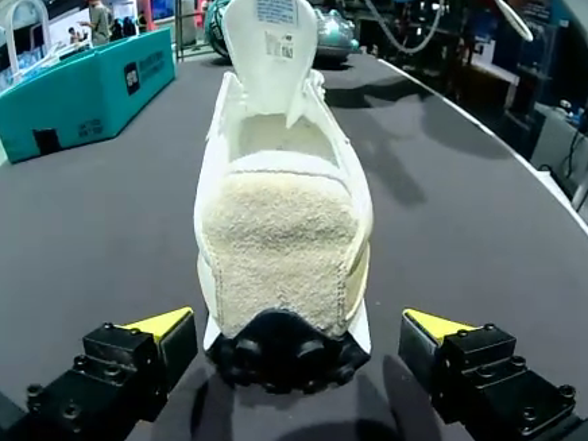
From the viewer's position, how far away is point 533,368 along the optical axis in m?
0.119

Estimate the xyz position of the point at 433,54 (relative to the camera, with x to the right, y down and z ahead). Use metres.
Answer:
(1.416, -1.711, 2.323)

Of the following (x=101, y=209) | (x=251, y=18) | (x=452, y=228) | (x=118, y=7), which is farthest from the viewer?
(x=118, y=7)

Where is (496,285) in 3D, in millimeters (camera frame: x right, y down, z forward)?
(154, 51, 174)

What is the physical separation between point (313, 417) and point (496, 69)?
4.289 meters

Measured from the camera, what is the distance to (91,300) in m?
0.169

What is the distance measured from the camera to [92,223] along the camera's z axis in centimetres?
23.0

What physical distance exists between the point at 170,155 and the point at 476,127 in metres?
0.485

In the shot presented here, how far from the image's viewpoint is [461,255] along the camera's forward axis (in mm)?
198

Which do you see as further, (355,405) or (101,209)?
(101,209)

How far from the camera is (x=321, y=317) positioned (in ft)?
0.307

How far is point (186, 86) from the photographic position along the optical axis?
550 mm

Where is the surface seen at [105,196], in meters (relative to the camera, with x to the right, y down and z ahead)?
(-0.206, -0.025, 0.262)

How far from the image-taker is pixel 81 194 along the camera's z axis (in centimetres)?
26.5

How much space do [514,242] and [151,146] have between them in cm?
43.3

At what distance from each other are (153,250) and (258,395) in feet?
0.454

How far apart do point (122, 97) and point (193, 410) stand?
17.95 inches

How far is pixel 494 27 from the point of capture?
247.8cm

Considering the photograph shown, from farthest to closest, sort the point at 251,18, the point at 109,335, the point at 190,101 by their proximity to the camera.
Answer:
1. the point at 190,101
2. the point at 251,18
3. the point at 109,335

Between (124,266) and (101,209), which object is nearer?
(124,266)

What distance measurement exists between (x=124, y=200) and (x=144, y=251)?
0.085 meters

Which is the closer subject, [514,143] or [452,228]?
[452,228]

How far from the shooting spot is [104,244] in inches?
8.28
